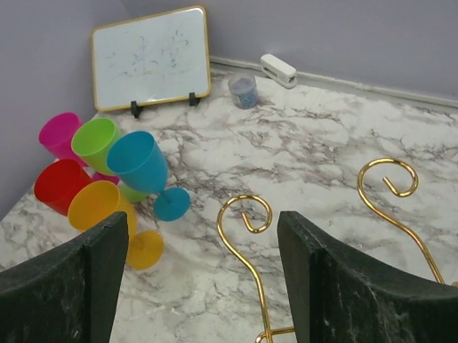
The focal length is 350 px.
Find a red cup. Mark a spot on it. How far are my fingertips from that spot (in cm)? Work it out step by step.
Where the fingertips would meet: at (203, 217), depth ≈ 14.9 cm
Red cup: at (60, 181), depth ≈ 58.5 cm
Ahead = object depth - fingertip depth = 58.5 - 14.9 = 43.6 cm
Right of the fingertips ≈ -26.0 cm
Down from the fingertips ≈ -0.5 cm
Total distance = √(ahead² + right² + down²) = √(43.6² + (-26.0)² + (-0.5)²) = 50.8 cm
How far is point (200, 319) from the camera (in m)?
0.534
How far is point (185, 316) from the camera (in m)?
0.543
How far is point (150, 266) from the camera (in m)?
0.608
